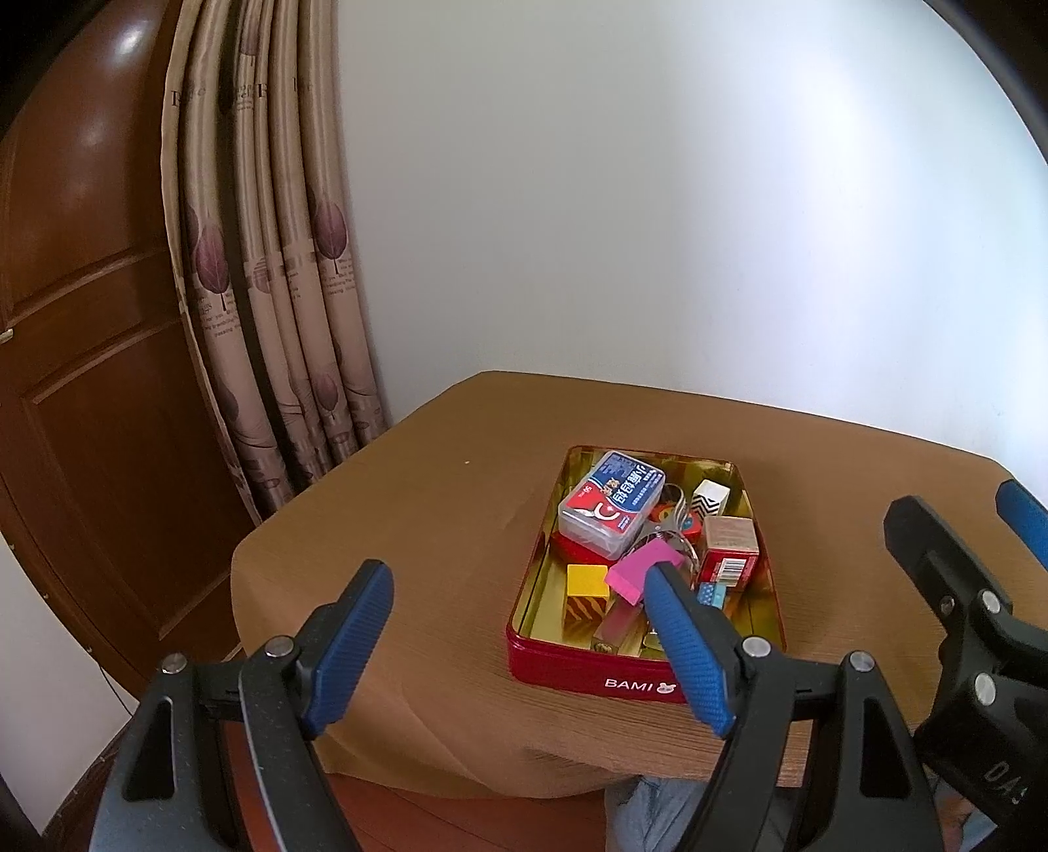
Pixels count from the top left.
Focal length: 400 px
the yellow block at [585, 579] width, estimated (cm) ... 3.1
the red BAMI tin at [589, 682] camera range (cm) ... 21.8
